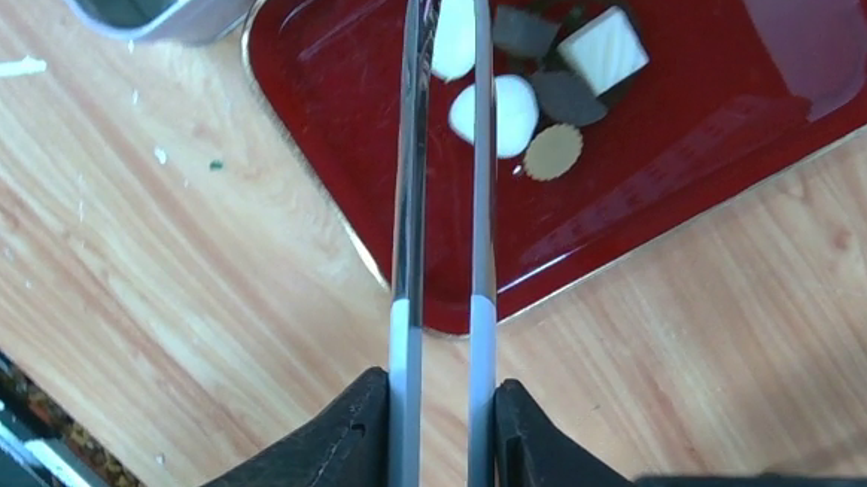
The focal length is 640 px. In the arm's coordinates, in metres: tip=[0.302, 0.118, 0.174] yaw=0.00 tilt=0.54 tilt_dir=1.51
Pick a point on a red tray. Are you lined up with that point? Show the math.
Red tray: pixel (778, 34)
Spot straight below the gripper: (448, 237)
Gap right in the image ≈ 0.140 m
Gap up in the image ≈ 0.085 m
Image right, in the arm's axes = (cos(yaw), sin(yaw)) = (cos(0.00), sin(0.00)) = (1.000, 0.000)
Image up, in the arm's axes = (-sin(yaw), cos(yaw)) = (0.000, 1.000)
Move = gap right × image right + gap up × image up = 0.140 × (1.000, 0.000) + 0.085 × (0.000, 1.000) = (0.140, 0.085) m
Target = tip + move = (0.302, 0.118) + (0.140, 0.085) = (0.442, 0.203) m
Length of the move = √(0.140² + 0.085²) = 0.164 m
Lined up (within 0.02 m)? 0.164 ≥ 0.02, so no
